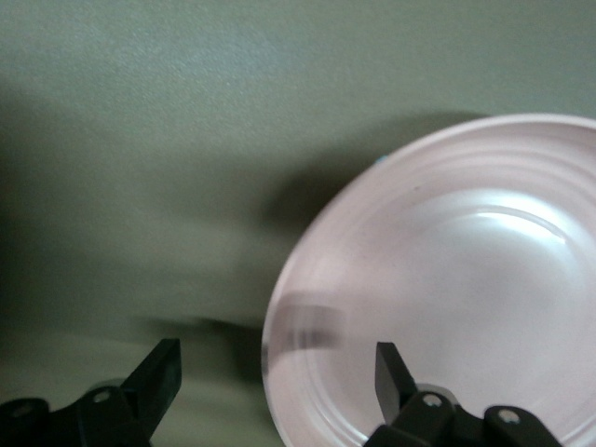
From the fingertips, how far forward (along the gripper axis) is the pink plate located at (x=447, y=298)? 7 mm
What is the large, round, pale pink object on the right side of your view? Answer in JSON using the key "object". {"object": "plate"}
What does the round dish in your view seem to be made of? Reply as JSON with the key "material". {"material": "plastic"}
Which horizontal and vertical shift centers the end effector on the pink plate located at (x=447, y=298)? right: 79 mm, then up: 29 mm
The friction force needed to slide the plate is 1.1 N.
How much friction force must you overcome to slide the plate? 1.1 N
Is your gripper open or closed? It is open.
